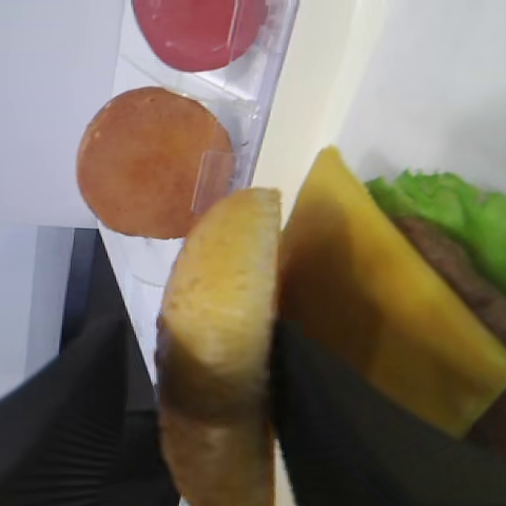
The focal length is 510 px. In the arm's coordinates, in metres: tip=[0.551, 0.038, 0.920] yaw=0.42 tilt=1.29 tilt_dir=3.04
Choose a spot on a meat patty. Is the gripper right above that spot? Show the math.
Meat patty: at (478, 294)
Going straight down, the gripper lands at: (203, 342)
Error right in the picture ~ 0.027 m
Error up in the picture ~ 0.012 m
Picture right, in the arm's axes = (cos(yaw), sin(yaw)) = (cos(0.42), sin(0.42)) = (0.913, 0.408)
Picture up, in the arm's axes = (-sin(yaw), cos(yaw)) = (-0.408, 0.913)
Move = error right * picture right + error up * picture up = 0.027 * (0.913, 0.408) + 0.012 * (-0.408, 0.913) = (0.020, 0.022) m
Goal = tip + move = (0.551, 0.038) + (0.020, 0.022) = (0.571, 0.060) m
Length of the move = sqrt(0.020**2 + 0.022**2) = 0.030 m
Lined up (within 0.02 m)? 0.030 >= 0.02, so no
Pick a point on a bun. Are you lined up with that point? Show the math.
Bun: at (217, 401)
Going straight down, the gripper lands at: (203, 342)
Error right in the picture ~ 0.013 m
Error up in the picture ~ -0.011 m
Picture right, in the arm's axes = (cos(yaw), sin(yaw)) = (cos(0.42), sin(0.42)) = (0.913, 0.408)
Picture up, in the arm's axes = (-sin(yaw), cos(yaw)) = (-0.408, 0.913)
Move = error right * picture right + error up * picture up = 0.013 * (0.913, 0.408) + (-0.011) * (-0.408, 0.913) = (0.016, -0.005) m
Goal = tip + move = (0.551, 0.038) + (0.016, -0.005) = (0.567, 0.033) m
Length of the move = sqrt(0.016**2 + (-0.005)**2) = 0.017 m
Lined up (within 0.02 m)? 0.017 < 0.02, so yes
